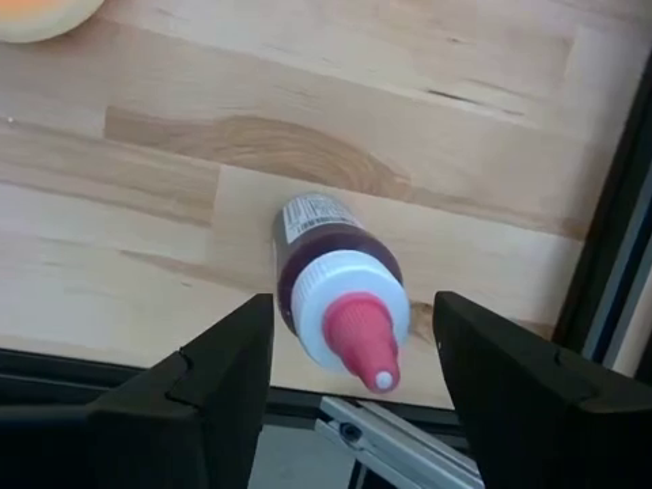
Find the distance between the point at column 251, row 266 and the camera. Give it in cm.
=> ~20.3 centimeters
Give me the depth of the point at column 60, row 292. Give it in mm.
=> ~190 millimeters
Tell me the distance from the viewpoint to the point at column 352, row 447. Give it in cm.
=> ~20.5 centimeters
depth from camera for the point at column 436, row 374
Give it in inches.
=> ~9.1 inches
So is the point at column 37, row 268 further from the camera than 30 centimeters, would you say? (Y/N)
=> N
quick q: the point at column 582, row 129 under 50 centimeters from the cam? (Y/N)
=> Y
